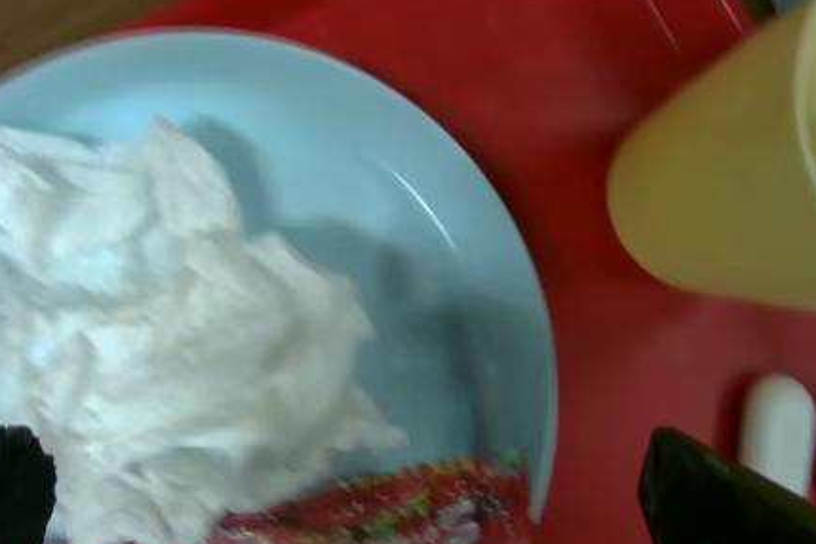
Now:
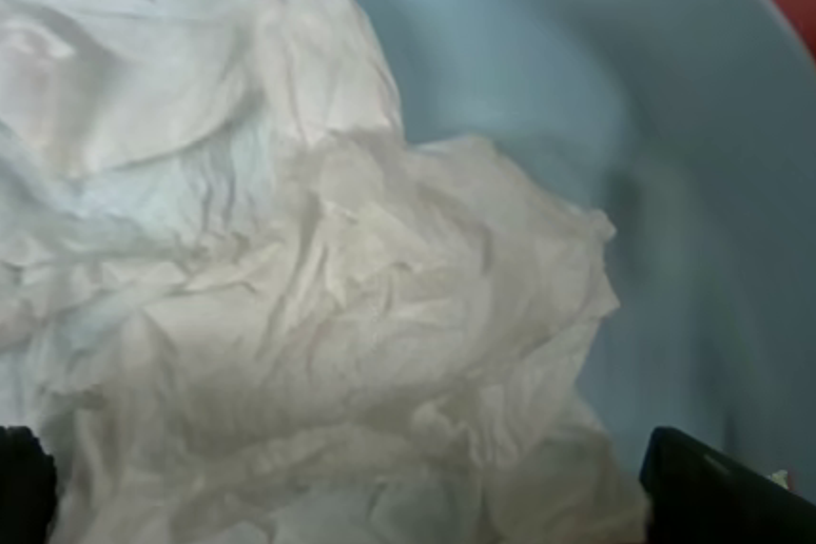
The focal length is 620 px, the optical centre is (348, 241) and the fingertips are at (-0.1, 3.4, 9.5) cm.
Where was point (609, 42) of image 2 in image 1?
[380, 166]
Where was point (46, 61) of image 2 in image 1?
[32, 192]
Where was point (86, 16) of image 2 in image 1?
[57, 164]
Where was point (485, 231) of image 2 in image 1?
[285, 287]
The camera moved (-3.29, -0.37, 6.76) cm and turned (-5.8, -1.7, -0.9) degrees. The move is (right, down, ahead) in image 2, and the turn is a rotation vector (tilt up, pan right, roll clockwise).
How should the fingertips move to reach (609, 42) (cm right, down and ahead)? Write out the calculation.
In image 1: (380, 166)
Lens distortion: small
With the camera's turn undone = (380, 166) rotated by (5.8, 1.7, 0.9) degrees = (401, 102)
Disparity in x = 401 - 609 = -208 px
Pixels from centre = 401 - 348 = 53 px
Depth = (focal length × move right - pixels from centre × move ahead) / disparity = (620 × (-3.29) - 53 × 6.76) / (-208) = (-2039.8 - 358.28) / (-208) = -2398.08 / (-208) = 11.5 cm
Right of the camera = (x - centre x) × depth / focal length = (609 - 348) × 11.5 / 620 = 4.8 cm
Down from the camera = (y - centre y) × depth / focal length = (42 - 241) × 11.5 / 620 = -3.7 cm
From the fingertips = (right, down, depth) - fingertips = (4.8, -3.7, 11.5) - (-0.1, 3.4, 9.5) = (4.9, -7.1, 2.0) cm
Between the fingers? no
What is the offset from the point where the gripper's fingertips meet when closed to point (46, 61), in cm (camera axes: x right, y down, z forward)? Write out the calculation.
In image 1: (32, 192)
Lens distortion: small
With the camera's turn undone = (32, 192) rotated by (5.8, 1.7, 0.9) degrees = (52, 124)
Disparity in y = 124 - 61 = 63 px
Pixels from centre = 124 - 241 = -117 px
Depth = (focal length × move down - pixels from centre × move ahead) / disparity = (620 × (-0.37) - (-117) × 6.76) / 63 = (-229.4 - (-790.92)) / 63 = 561.52 / 63 = 8.9 cm
Right of the camera = (x - centre x) × depth / focal length = (46 - 348) × 8.9 / 620 = -4.3 cm
Down from the camera = (y - centre y) × depth / focal length = (61 - 241) × 8.9 / 620 = -2.6 cm
From the fingertips = (right, down, depth) - fingertips = (-4.3, -2.6, 8.9) - (-0.1, 3.4, 9.5) = (-4.2, -6.0, -0.6) cm
Between the fingers? no
